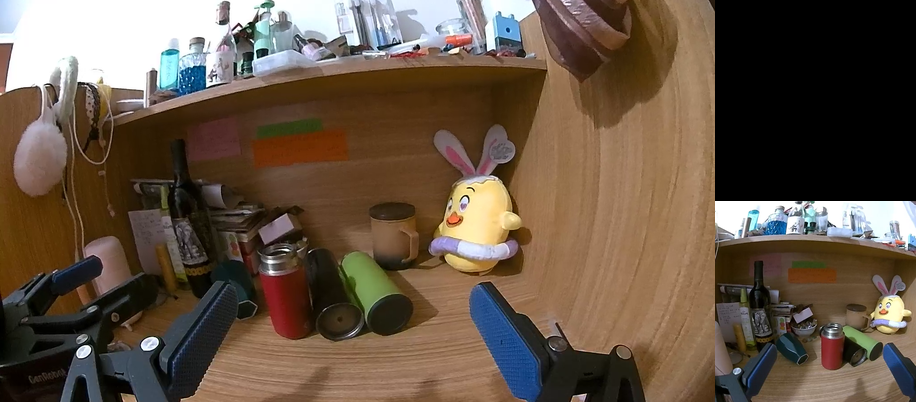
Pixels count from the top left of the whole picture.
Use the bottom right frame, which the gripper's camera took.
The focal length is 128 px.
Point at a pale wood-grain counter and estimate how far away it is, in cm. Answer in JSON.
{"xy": [830, 397], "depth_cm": 23.5}
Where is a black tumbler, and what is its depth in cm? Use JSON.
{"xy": [852, 352], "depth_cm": 33.2}
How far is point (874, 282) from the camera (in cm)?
58.4
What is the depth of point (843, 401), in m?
0.23
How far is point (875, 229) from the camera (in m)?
0.54
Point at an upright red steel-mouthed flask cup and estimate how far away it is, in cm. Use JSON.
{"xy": [831, 346], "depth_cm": 30.7}
